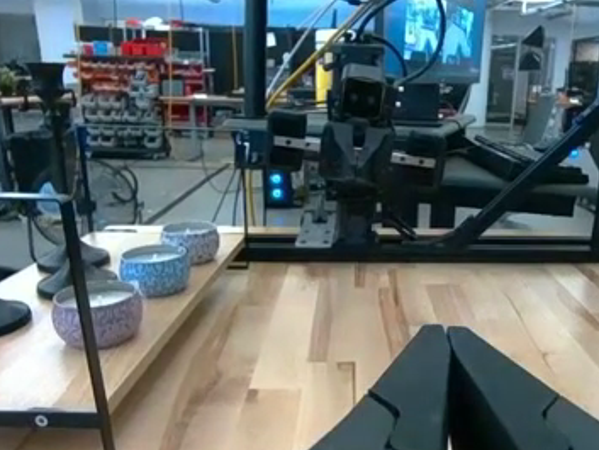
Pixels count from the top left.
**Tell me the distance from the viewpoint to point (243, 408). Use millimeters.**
358 mm

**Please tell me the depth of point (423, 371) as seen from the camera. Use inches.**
3.2 in

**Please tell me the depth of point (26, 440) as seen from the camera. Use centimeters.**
34.2 cm

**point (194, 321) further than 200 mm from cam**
yes

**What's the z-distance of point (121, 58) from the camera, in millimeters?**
3559 mm

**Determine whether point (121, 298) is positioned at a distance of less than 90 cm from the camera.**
yes

